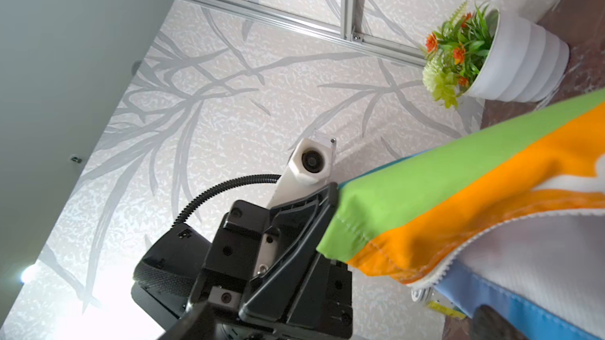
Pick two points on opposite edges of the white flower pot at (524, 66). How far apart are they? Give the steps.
Physical size: about 11.6 cm
Opposite edges: (489, 54), (562, 76)
Apparent size = sqrt((562 - 489)^2 + (76 - 54)^2) = 76 px
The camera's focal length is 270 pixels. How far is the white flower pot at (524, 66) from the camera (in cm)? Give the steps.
Depth = focal length * physical size / apparent size = 270 * 11.6 / 76 = 41.2 cm
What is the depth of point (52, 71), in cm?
151.4
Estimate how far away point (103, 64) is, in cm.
176.5
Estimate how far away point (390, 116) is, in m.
0.730
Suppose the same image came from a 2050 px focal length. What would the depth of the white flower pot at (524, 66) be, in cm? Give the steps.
Depth = focal length * physical size / apparent size = 2050 * 11.6 / 76 = 312.9 cm
